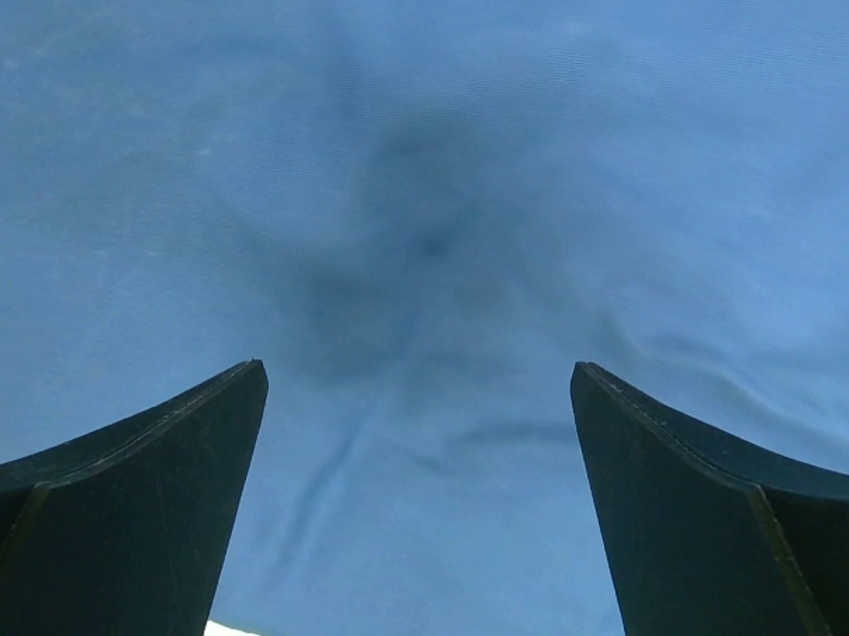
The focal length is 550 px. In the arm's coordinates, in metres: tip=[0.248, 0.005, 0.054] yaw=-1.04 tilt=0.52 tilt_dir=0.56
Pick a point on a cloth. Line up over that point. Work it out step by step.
Cloth: at (423, 188)
Where the gripper would land: (423, 323)
Gap right in the image ~ 0.000 m
Gap up in the image ~ 0.045 m
Image right, in the arm's axes = (cos(yaw), sin(yaw)) = (cos(-1.04), sin(-1.04)) = (0.506, -0.862)
Image up, in the arm's axes = (-sin(yaw), cos(yaw)) = (0.862, 0.506)
Move = gap right * image right + gap up * image up = 0.000 * (0.506, -0.862) + 0.045 * (0.862, 0.506) = (0.039, 0.023) m
Target = tip + move = (0.248, 0.005) + (0.039, 0.023) = (0.287, 0.028) m
Length of the move = sqrt(0.039**2 + 0.023**2) = 0.045 m
Lined up to begin with (within 0.02 m)? 0.045 >= 0.02, so no
